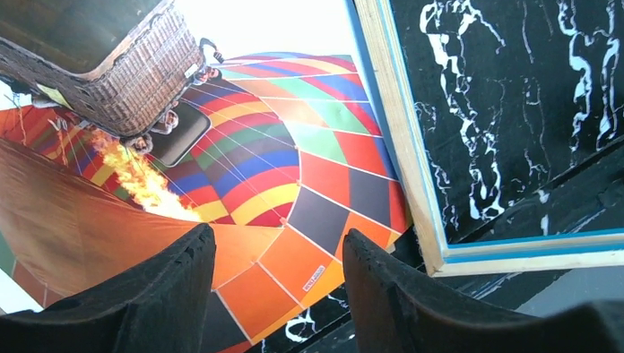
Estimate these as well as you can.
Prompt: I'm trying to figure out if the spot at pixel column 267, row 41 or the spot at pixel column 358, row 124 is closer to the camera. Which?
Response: spot at pixel column 267, row 41

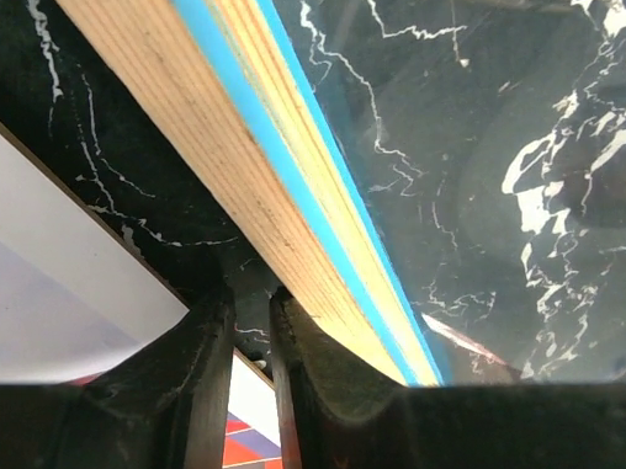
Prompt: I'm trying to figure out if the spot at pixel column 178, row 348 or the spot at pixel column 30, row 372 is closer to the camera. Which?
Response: spot at pixel column 178, row 348

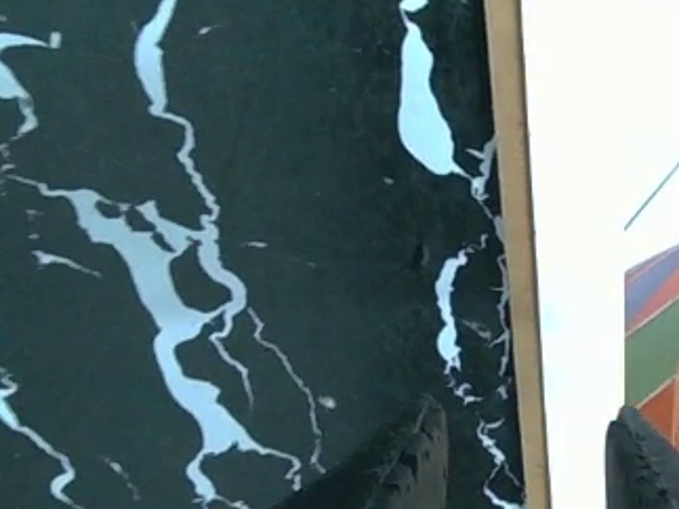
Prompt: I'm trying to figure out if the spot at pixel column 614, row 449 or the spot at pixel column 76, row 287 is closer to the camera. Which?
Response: spot at pixel column 614, row 449

